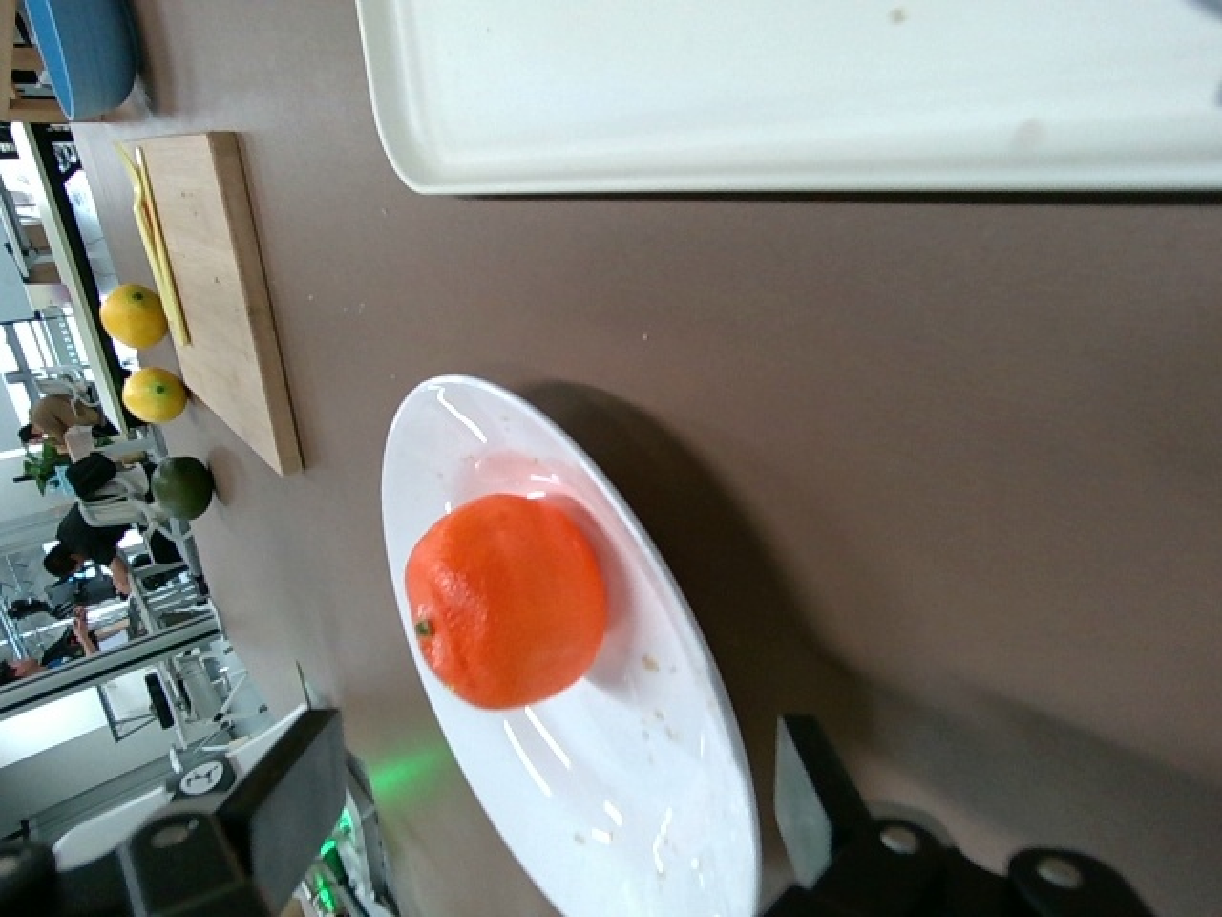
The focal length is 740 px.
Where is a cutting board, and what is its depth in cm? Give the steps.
Position in the image: (231, 363)
Opposite edges: (183, 136), (244, 441)
Size in the image = √((244 - 183)² + (441 - 136)²) = 311 px
Actual size ≈ 23.5 cm
Depth = focal length · actual size / size in the image = 740 · 23.5 / 311 = 55.9 cm
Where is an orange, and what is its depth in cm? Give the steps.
Position in the image: (506, 593)
Opposite edges: (474, 500), (540, 698)
Size in the image = √((540 - 474)² + (698 - 500)²) = 209 px
Actual size ≈ 6.7 cm
Depth = focal length · actual size / size in the image = 740 · 6.7 / 209 = 23.7 cm
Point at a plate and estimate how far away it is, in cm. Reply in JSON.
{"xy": [613, 784], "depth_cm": 28.8}
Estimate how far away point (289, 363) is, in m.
0.504
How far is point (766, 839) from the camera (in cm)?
24.0
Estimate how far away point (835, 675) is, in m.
0.196
